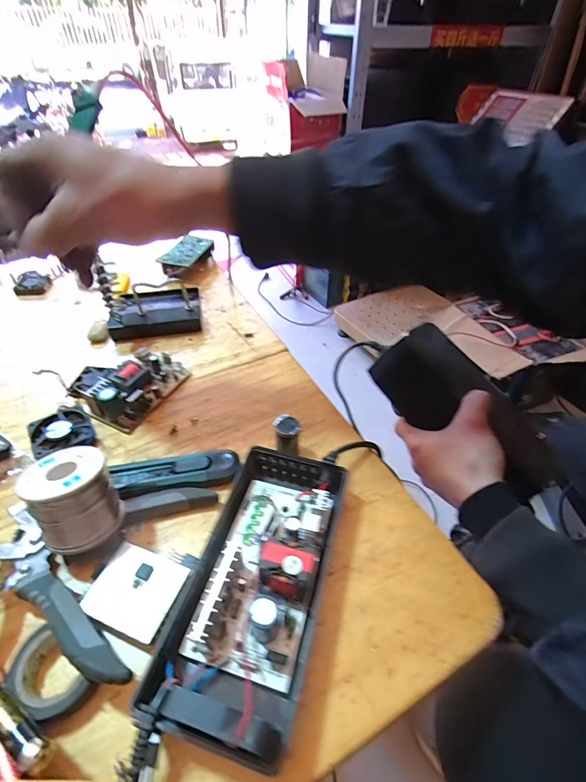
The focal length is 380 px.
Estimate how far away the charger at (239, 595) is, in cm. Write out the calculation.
Edge pixels: (271, 449), (205, 748)
Actual span ~ 20.3 cm
Span in the image = sqrt((271 - 205)**2 + (748 - 449)**2) = 306 px
Distance = focal length * actual span / span in the image = 380 * 20.3 / 306 = 25.2 cm
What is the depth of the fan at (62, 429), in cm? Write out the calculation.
Edge pixels: (29, 438), (91, 422)
Actual span ~ 6.1 cm
Span in the image = sqrt((91 - 29)**2 + (438 - 422)**2) = 64 px
Distance = focal length * actual span / span in the image = 380 * 6.1 / 64 = 36.2 cm
